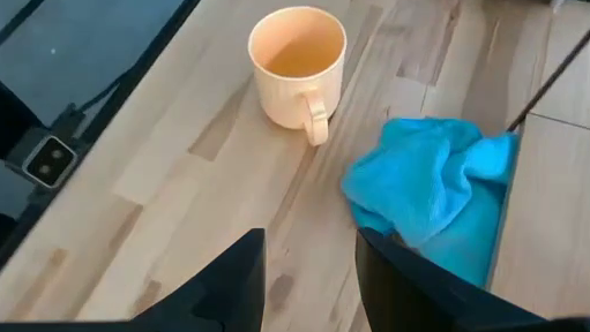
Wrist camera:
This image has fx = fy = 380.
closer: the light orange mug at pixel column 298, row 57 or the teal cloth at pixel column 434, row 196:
The teal cloth.
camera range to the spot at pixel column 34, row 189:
36cm.
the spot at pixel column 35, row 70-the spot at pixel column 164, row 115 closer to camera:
The spot at pixel column 164, row 115.
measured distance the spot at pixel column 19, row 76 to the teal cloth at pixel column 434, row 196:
191cm.
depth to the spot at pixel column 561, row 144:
33cm.
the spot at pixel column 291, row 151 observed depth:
38cm.
